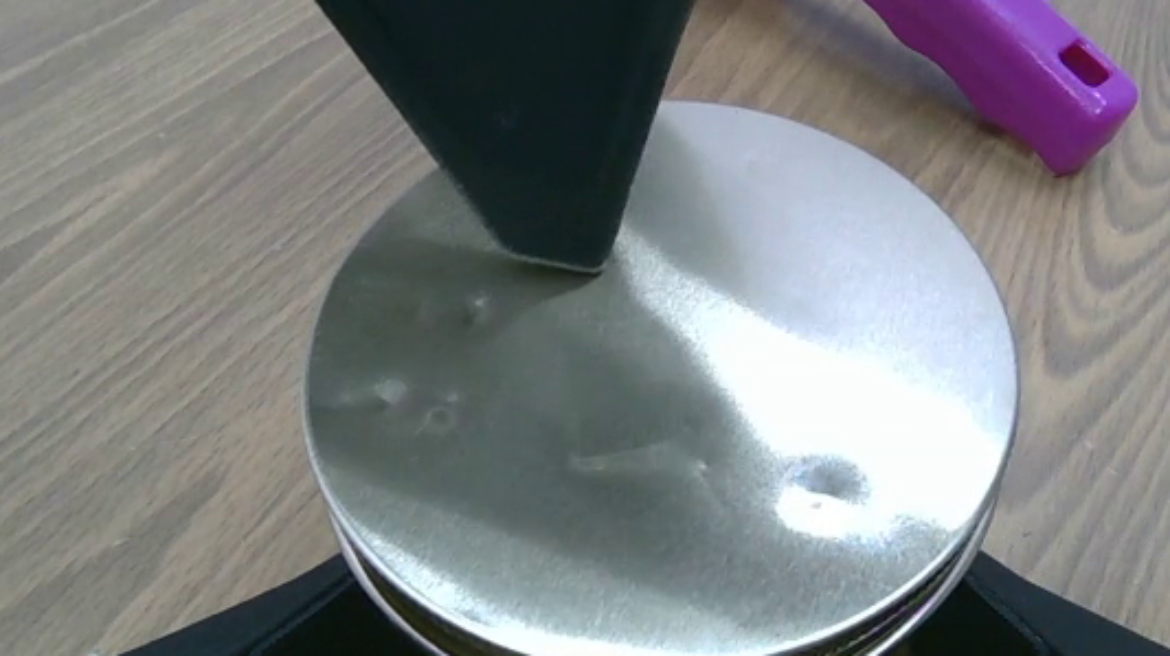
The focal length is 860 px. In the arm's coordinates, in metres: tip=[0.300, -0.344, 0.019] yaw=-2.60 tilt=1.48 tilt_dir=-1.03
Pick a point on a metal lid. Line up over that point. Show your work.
Metal lid: at (679, 477)
Where the gripper would land: (669, 531)
Error right in the image ≈ 0.002 m
Error up in the image ≈ -0.023 m, ignoring height (the point only appears above the landing spot because of the viewpoint)
Image right, in the arm's axes = (cos(yaw), sin(yaw)) = (cos(-2.60), sin(-2.60)) = (-0.857, -0.516)
Image up, in the arm's axes = (-sin(yaw), cos(yaw)) = (0.516, -0.857)
Move = error right × image right + error up × image up = 0.002 × (-0.857, -0.516) + (-0.023) × (0.516, -0.857) = (-0.014, 0.019) m
New position = tip + move = (0.300, -0.344) + (-0.014, 0.019) = (0.286, -0.325) m
Distance to move = √((-0.014)² + 0.019²) = 0.024 m
Lined up before moving (within 0.02 m)? 0.024 ≥ 0.02, so no
